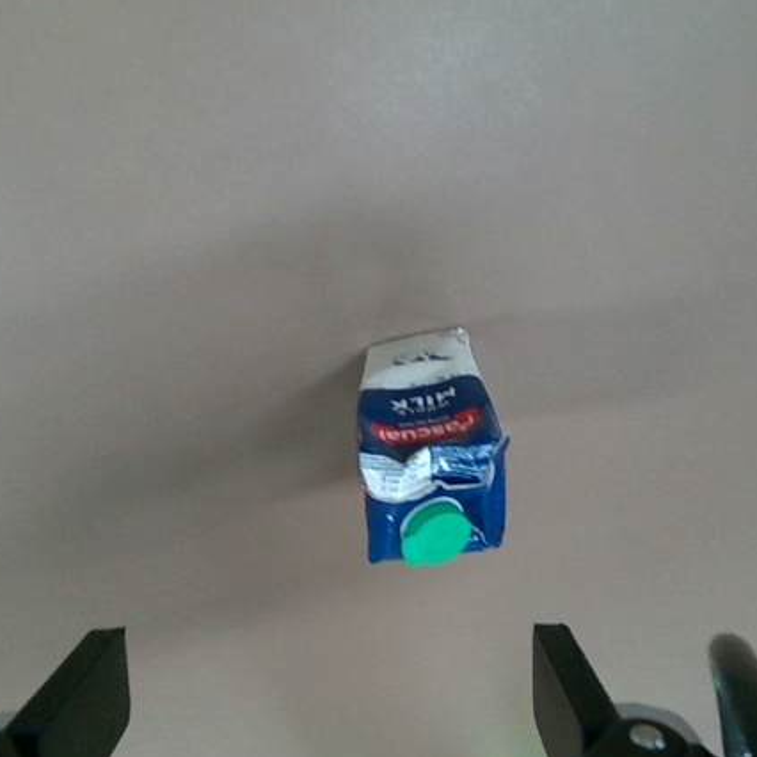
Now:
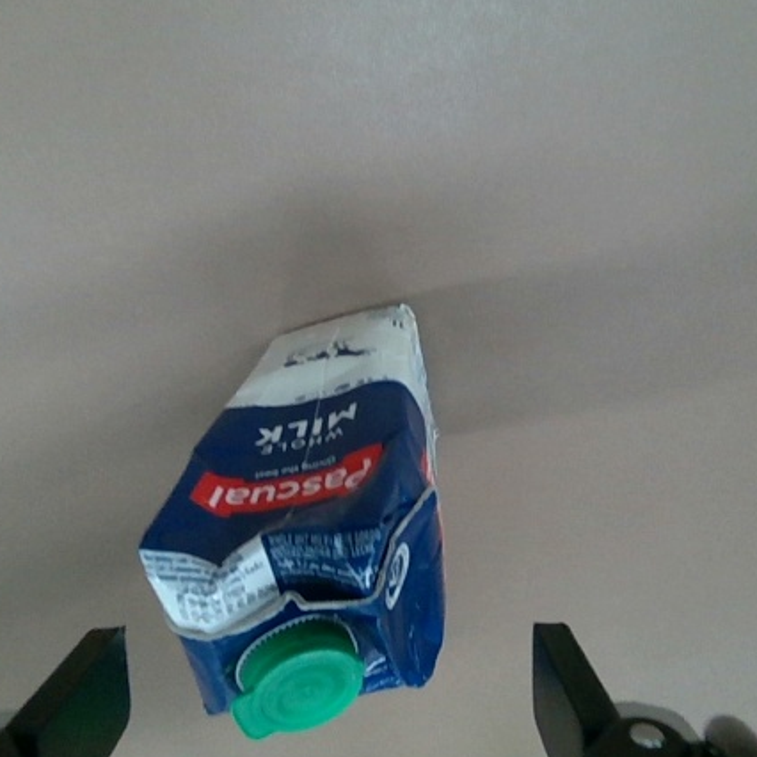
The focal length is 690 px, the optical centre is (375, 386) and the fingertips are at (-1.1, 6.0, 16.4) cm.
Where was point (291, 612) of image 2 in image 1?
[438, 491]
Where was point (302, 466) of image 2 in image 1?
[428, 420]
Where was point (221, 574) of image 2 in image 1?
[406, 466]
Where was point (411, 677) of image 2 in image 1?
[491, 541]
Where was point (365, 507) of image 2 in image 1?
[482, 434]
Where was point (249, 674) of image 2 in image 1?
[412, 526]
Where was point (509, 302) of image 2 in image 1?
[532, 330]
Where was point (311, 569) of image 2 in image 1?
[452, 467]
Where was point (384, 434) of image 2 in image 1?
[478, 403]
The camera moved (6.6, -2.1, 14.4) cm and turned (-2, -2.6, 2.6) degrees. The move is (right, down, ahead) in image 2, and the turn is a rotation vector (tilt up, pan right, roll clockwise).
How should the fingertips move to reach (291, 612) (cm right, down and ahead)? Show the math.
Same point in image 1: (438, 491)
Lens distortion: small
With the camera's turn undone = (438, 491) rotated by (2, 2.6, -2.6) degrees = (474, 463)
Disparity in x = 474 − 291 = 183 px
Pixels from centre = 474 − 375 = 99 px
Depth = (focal length × move right − pixels from centre × move ahead) ÷ disparity = (690 × 6.6 − 99 × 14.4) ÷ 183 = (4554 − 1425.6) ÷ 183 = 3128.4 ÷ 183 = 17.1 cm
Right of the camera = (x − centre x) × depth ÷ focal length = (291 − 375) × 17.1 ÷ 690 = -2.1 cm
Down from the camera = (y − centre y) × depth ÷ focal length = (612 − 386) × 17.1 ÷ 690 = 5.6 cm
Offset = (right, down, depth) − fingertips = (-2.1, 5.6, 17.1) − (-1.1, 6.0, 16.4) = (-1.0, -0.4, 0.7) cm
Between the fingers? maybe
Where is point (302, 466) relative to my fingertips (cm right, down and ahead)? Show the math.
Same point in image 1: (428, 420)
Lens distortion: small
With the camera's turn undone = (428, 420) rotated by (2, 2.6, -2.6) degrees = (460, 393)
Disparity in x = 460 − 302 = 158 px
Pixels from centre = 460 − 375 = 85 px
Depth = (focal length × move right − pixels from centre × move ahead) ÷ disparity = (690 × 6.6 − 85 × 14.4) ÷ 158 = (4554 − 1224) ÷ 158 = 3330 ÷ 158 = 21.1 cm
Right of the camera = (x − centre x) × depth ÷ focal length = (302 − 375) × 21.1 ÷ 690 = -2.2 cm
Down from the camera = (y − centre y) × depth ÷ focal length = (466 − 386) × 21.1 ÷ 690 = 2.4 cm
Offset = (right, down, depth) − fingertips = (-2.2, 2.4, 21.1) − (-1.1, 6.0, 16.4) = (-1.1, -3.6, 4.7) cm
Between the fingers? no
